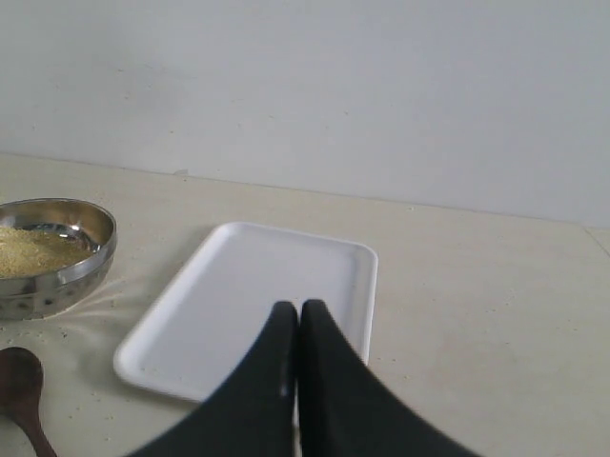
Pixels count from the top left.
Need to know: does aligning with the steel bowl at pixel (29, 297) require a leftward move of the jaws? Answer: yes
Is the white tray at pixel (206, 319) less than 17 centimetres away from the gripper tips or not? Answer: no
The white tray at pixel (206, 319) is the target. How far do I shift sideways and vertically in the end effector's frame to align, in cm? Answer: left by 8.5 centimetres; down by 17.4 centimetres
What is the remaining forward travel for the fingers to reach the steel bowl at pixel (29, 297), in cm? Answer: 22.3 centimetres
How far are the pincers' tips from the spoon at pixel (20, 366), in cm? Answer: 32.2 centimetres
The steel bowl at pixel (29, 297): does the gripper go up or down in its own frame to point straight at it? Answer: down
